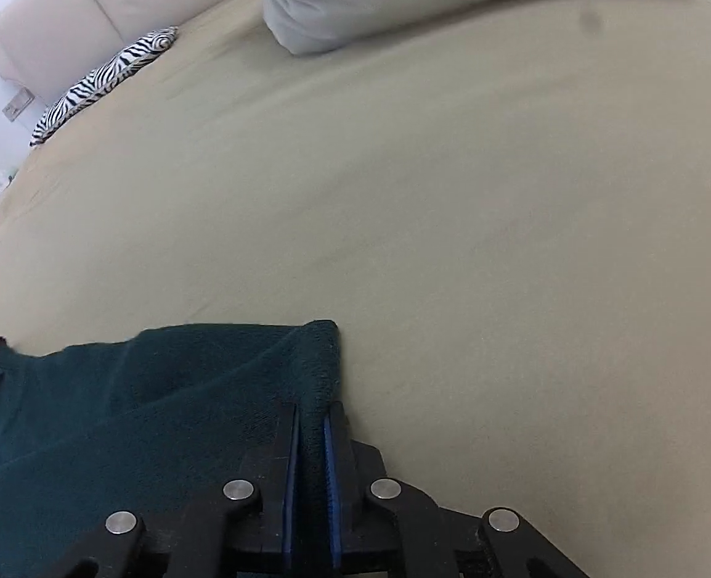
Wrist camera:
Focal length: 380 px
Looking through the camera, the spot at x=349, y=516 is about 7 cm away.
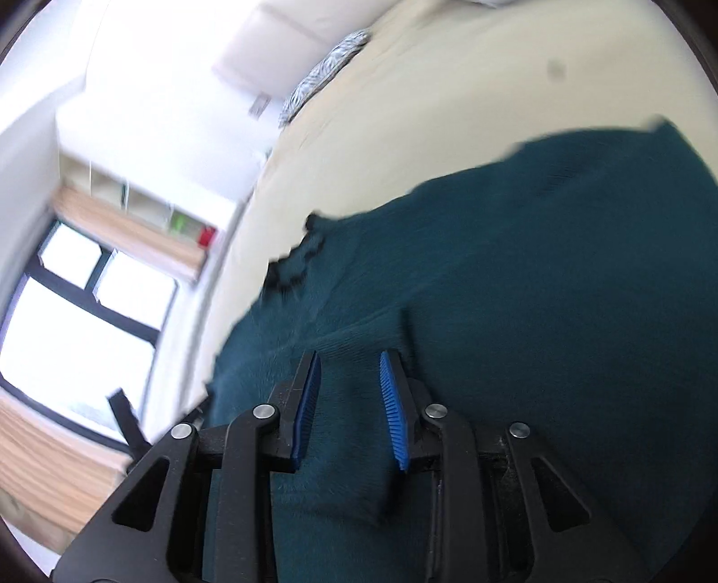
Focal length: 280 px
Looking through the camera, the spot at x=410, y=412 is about 8 cm away.
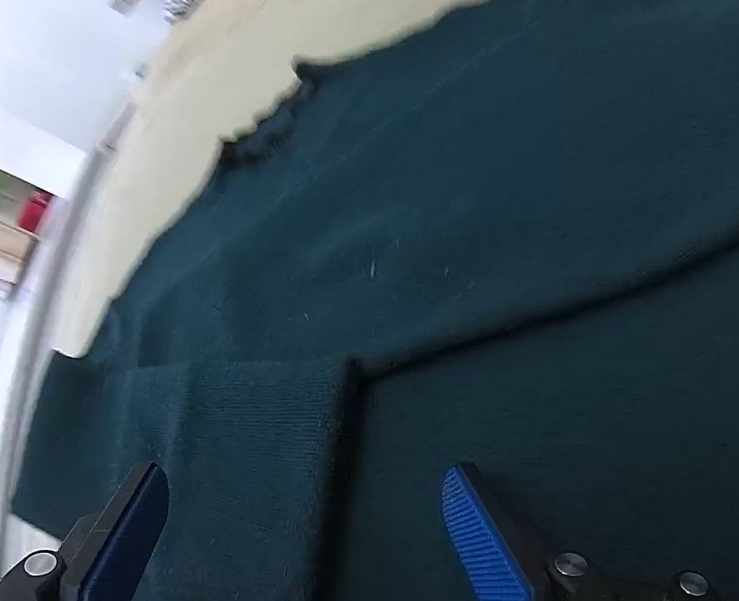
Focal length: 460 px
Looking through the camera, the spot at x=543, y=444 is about 13 cm away.
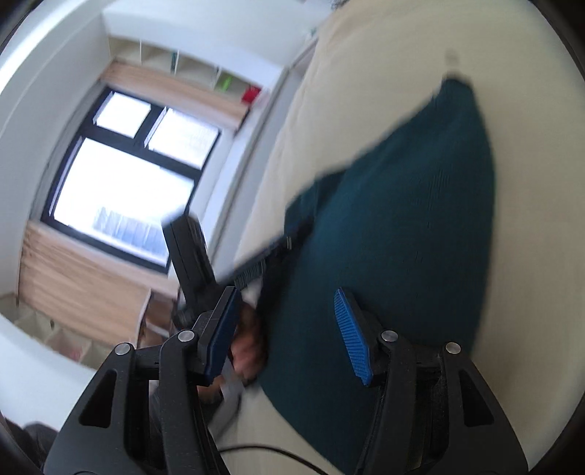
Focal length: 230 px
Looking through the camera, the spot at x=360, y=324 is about 10 cm away.
